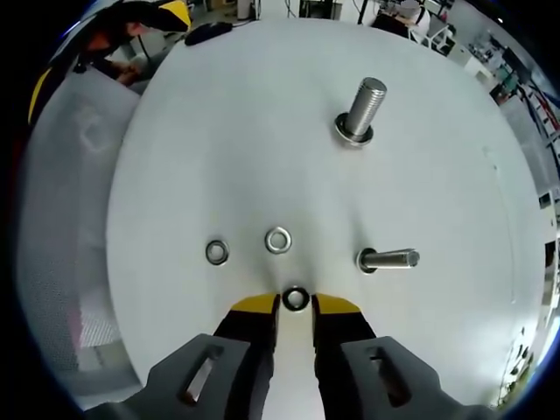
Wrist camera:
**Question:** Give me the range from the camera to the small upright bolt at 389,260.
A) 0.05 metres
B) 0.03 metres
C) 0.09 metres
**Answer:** C)

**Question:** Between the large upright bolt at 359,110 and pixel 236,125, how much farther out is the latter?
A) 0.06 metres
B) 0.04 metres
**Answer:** B)

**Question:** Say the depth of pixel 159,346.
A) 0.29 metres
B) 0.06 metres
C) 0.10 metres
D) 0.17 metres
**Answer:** C)

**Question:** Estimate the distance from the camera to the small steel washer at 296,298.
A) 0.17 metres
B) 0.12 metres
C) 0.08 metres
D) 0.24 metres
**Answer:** B)

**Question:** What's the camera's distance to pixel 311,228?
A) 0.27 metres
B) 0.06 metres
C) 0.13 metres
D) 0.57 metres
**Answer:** C)

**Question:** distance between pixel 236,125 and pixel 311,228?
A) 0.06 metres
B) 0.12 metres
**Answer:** B)

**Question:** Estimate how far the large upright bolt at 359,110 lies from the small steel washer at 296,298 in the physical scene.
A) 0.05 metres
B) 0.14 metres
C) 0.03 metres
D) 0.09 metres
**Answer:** B)

